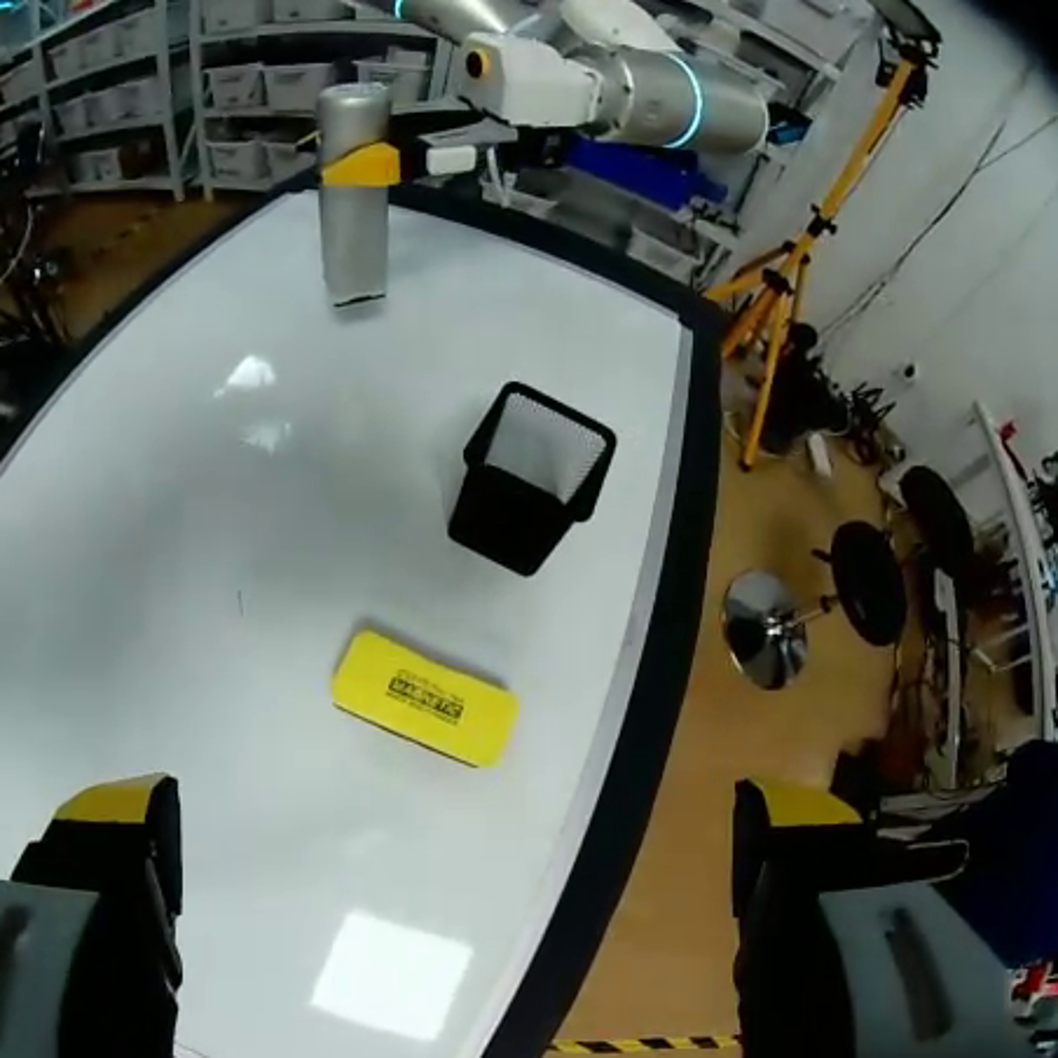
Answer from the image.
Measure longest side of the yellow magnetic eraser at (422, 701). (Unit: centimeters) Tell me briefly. Probably 10.9cm.
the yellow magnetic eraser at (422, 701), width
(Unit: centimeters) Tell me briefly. About 4.8cm across.
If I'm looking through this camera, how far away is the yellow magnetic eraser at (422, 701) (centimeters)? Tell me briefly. Depth: 28.3cm.
